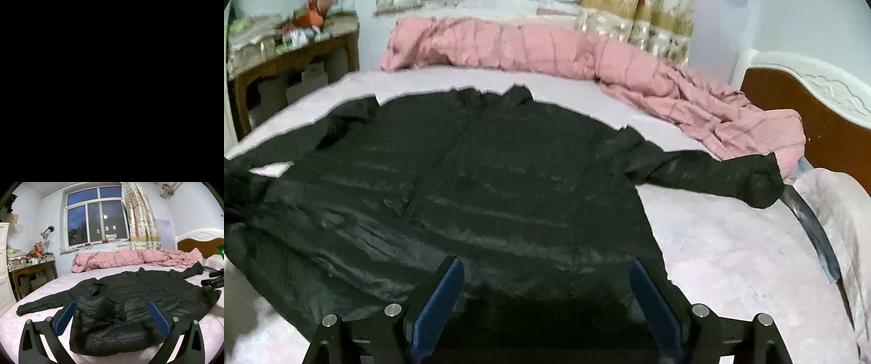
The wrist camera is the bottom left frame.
The z-distance from the camera to the bed at column 46, row 288 is 533 mm.
In the depth comparison of the spot at pixel column 169, row 264 and the black jacket at column 140, row 292, the closer one is the black jacket at column 140, row 292.
Measured point to point, the bed at column 46, row 288 and the black jacket at column 140, row 292 are 664 mm apart.
